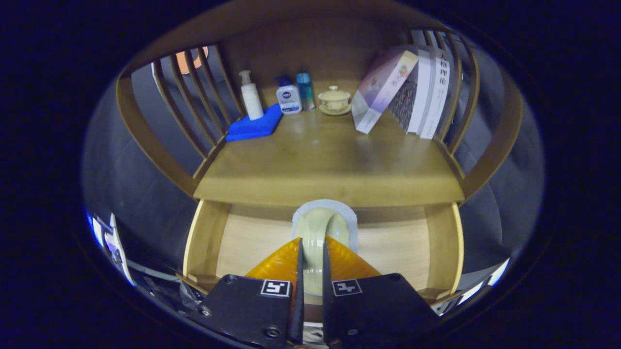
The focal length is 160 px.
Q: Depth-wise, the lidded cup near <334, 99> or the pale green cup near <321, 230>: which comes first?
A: pale green cup
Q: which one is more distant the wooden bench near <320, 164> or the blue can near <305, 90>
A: blue can
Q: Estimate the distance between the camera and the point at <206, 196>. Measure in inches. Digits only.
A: 9.9
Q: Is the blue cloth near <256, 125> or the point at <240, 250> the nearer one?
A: point at <240, 250>
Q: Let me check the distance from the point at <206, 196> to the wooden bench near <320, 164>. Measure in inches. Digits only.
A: 9.2
